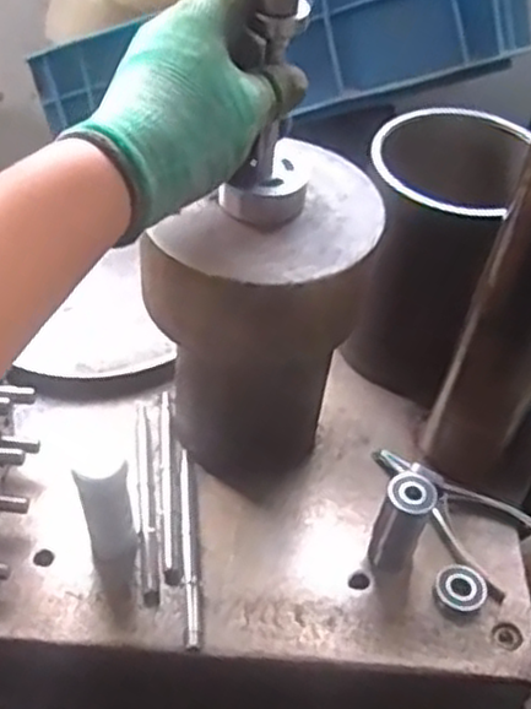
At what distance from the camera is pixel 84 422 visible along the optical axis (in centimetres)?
67.4

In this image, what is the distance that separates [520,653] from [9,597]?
347 mm

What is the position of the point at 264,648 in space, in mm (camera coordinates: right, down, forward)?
(-1, 196, 550)

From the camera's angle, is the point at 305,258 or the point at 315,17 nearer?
the point at 305,258

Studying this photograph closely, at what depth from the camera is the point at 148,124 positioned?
0.40 metres

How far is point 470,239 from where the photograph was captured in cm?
62.9

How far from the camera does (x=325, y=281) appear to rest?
0.48m

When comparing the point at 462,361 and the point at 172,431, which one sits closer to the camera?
the point at 462,361

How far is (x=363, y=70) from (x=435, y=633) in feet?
1.54

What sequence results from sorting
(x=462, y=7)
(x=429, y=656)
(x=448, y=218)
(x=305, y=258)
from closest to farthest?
(x=305, y=258), (x=429, y=656), (x=448, y=218), (x=462, y=7)

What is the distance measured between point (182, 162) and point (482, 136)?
33.7 cm

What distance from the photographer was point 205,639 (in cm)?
54.9

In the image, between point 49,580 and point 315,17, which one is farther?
point 315,17

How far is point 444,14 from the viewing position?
72.8cm

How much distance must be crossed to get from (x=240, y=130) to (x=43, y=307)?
128 millimetres

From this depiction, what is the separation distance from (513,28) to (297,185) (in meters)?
0.33

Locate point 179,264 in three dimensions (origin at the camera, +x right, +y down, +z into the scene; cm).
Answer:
(-5.0, -5.0, 48.2)

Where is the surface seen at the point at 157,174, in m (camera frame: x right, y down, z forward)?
(-0.050, -0.081, 0.393)

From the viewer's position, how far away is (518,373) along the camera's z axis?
23.06 inches

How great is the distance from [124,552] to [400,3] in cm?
49.5

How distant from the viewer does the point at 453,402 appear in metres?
0.63

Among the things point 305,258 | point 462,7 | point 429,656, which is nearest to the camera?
point 305,258

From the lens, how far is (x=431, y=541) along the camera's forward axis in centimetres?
61.7
